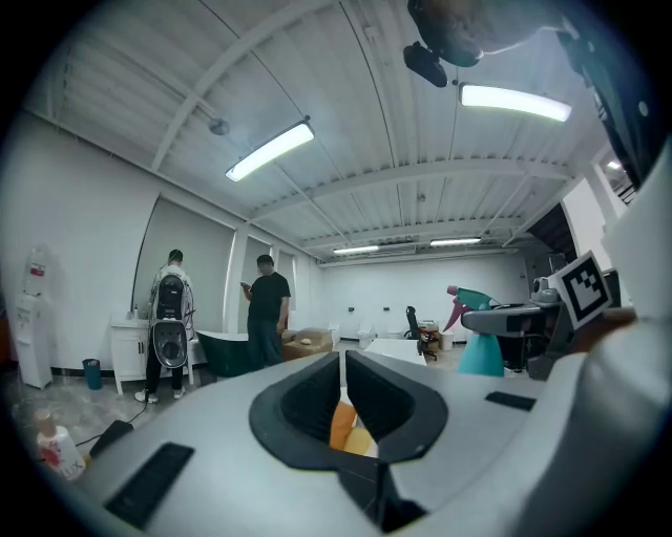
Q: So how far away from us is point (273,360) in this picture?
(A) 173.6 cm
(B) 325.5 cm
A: (A)
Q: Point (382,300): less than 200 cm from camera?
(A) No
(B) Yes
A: (A)
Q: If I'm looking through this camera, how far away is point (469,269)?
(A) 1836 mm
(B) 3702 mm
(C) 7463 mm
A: (B)
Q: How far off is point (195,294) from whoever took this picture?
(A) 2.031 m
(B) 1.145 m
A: (A)
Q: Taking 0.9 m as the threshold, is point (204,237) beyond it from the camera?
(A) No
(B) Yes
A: (B)
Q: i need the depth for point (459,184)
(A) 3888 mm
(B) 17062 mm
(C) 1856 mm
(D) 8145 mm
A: (C)
